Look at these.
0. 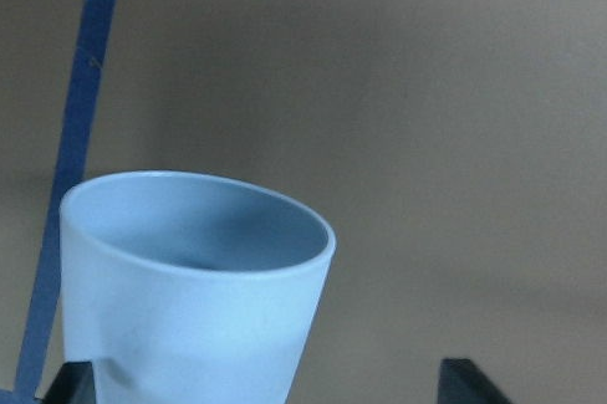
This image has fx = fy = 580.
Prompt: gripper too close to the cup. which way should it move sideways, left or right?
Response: right

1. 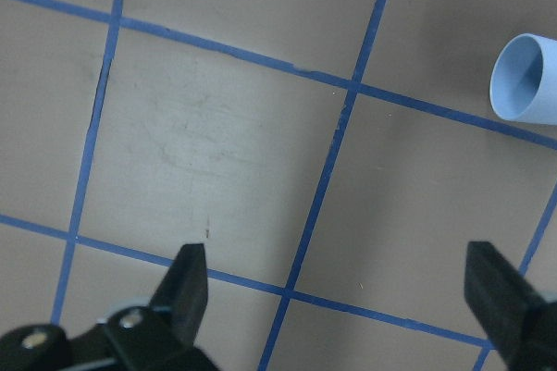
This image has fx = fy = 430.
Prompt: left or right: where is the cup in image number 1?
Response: right

